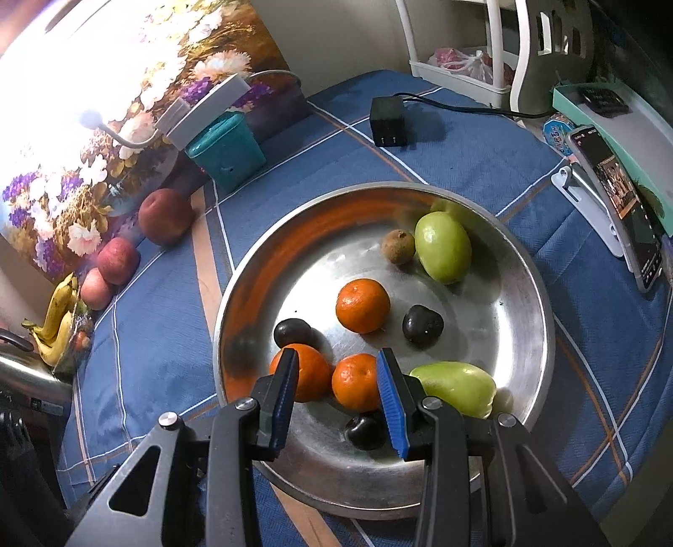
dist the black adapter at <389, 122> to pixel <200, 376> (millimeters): 316
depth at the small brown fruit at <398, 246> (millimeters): 180
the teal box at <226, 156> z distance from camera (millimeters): 268
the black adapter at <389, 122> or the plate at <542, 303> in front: plate
